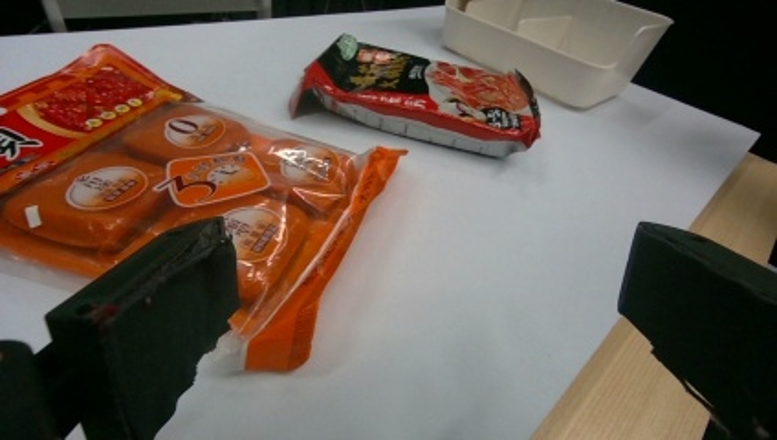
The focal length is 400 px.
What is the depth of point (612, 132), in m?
0.410
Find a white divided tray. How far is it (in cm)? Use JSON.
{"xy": [578, 43], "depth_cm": 51.4}
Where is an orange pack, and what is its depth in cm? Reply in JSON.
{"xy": [176, 162], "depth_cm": 22.4}
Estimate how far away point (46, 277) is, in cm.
17.6
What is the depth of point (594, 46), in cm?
50.2
